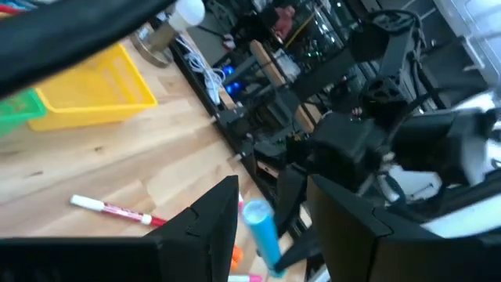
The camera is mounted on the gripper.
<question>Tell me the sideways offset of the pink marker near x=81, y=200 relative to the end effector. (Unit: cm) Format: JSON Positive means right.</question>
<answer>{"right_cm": -18.8}</answer>
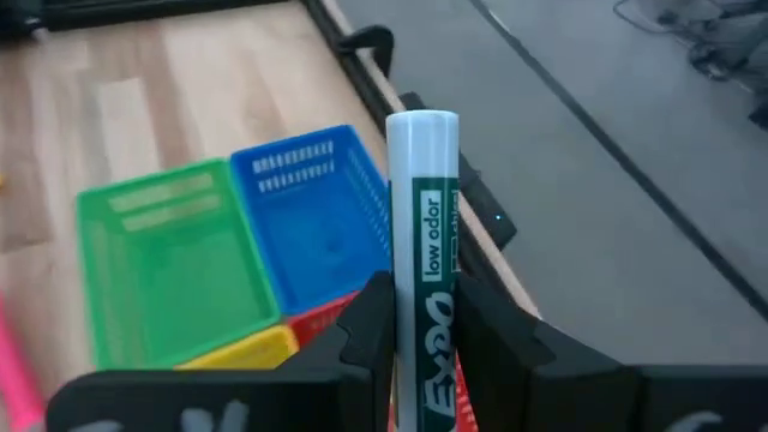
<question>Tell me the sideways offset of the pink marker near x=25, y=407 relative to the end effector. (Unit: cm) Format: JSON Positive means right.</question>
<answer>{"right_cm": -24.6}</answer>
